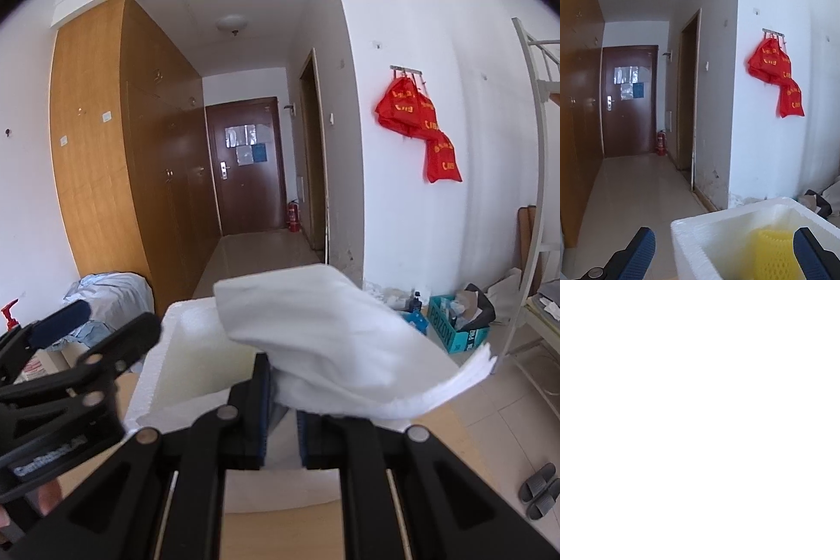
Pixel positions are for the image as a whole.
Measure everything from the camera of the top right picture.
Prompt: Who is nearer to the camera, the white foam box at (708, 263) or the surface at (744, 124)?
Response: the white foam box at (708, 263)

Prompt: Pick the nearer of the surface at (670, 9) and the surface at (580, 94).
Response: the surface at (580, 94)

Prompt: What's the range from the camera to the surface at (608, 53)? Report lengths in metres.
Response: 3.28 metres

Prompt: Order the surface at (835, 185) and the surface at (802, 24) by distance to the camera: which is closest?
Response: the surface at (802, 24)

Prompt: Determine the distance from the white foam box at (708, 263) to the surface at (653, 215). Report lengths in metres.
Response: 1.81 metres

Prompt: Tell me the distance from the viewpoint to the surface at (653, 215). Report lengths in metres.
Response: 1.81 metres

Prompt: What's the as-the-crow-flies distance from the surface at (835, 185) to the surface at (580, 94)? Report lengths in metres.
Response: 2.82 metres

